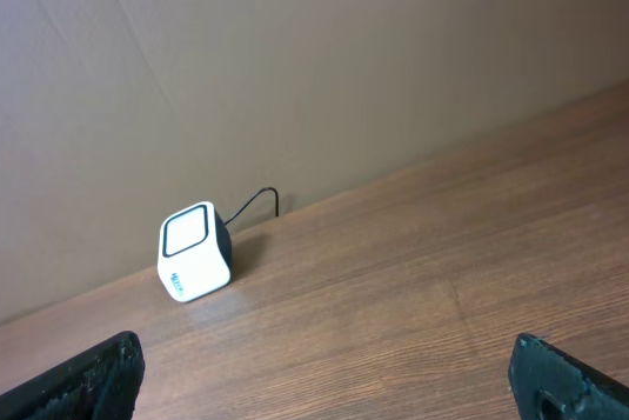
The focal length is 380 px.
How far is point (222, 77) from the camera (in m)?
0.57
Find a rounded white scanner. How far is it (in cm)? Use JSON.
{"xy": [195, 239], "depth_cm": 52.0}
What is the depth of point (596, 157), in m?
0.43
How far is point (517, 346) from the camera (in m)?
0.09
